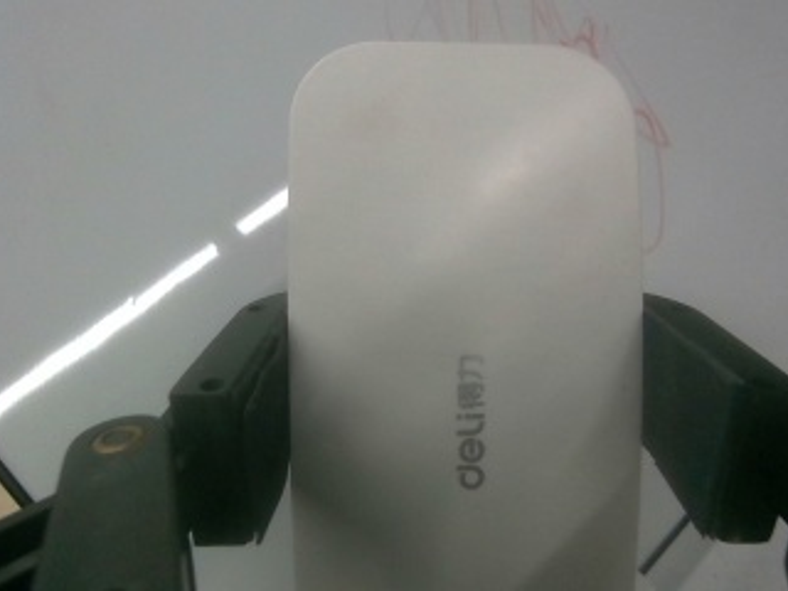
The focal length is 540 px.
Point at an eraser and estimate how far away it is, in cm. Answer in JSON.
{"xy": [469, 323], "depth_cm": 8.9}
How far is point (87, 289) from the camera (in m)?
0.15
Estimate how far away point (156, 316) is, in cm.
15.0
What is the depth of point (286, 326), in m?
0.09
